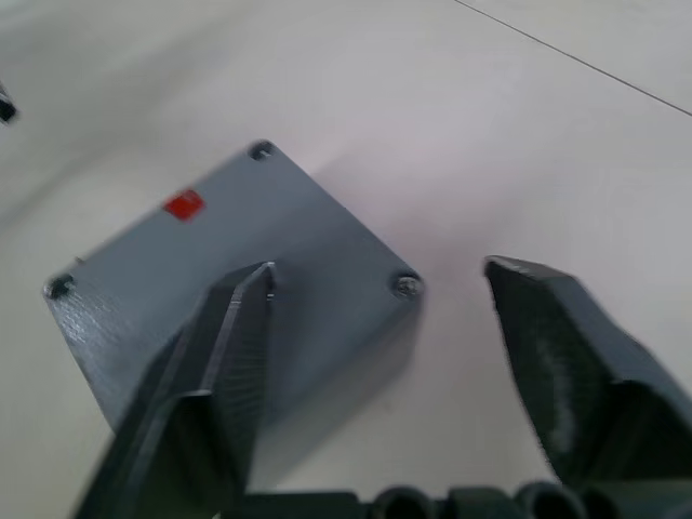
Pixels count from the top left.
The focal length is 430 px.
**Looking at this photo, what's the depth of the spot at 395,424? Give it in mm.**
I'd estimate 120 mm.

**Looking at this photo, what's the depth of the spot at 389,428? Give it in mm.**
I'd estimate 120 mm.

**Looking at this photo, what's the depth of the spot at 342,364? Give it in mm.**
I'd estimate 90 mm.

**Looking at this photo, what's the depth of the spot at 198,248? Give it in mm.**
I'd estimate 113 mm.

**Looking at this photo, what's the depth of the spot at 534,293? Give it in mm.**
I'd estimate 82 mm.

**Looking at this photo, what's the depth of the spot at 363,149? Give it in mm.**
I'd estimate 188 mm.

